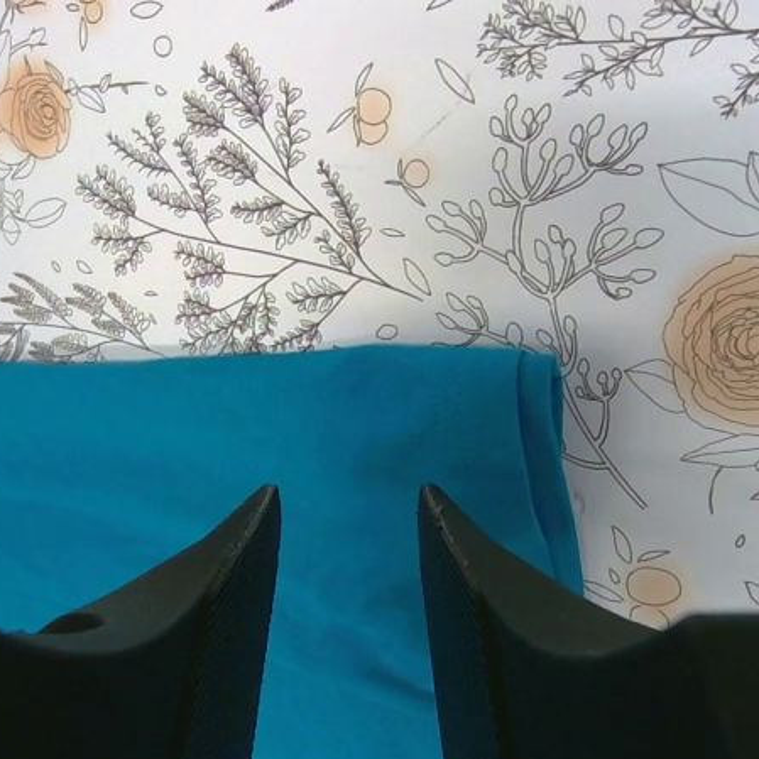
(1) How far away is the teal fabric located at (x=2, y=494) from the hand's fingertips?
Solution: 17.8 centimeters.
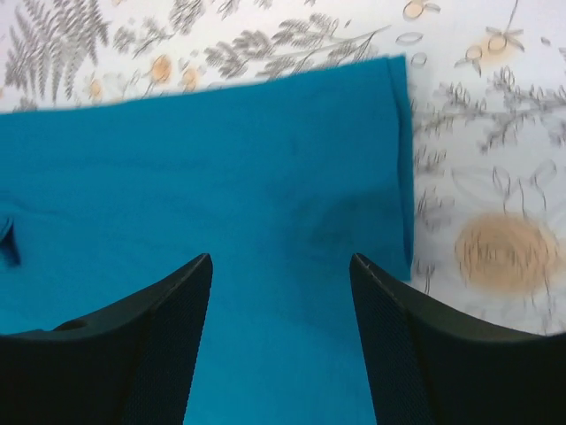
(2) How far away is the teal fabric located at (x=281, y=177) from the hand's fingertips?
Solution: 6.9 centimeters.
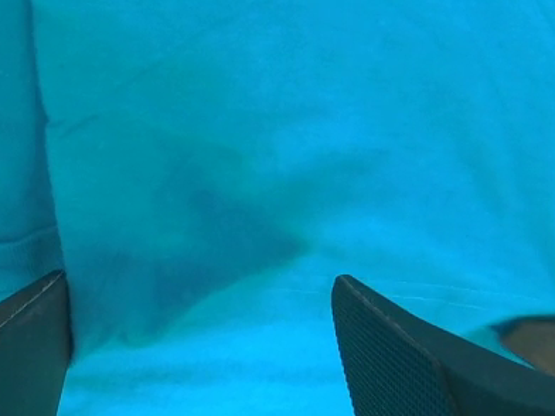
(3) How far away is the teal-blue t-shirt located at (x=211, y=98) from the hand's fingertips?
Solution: 5.0 centimeters.
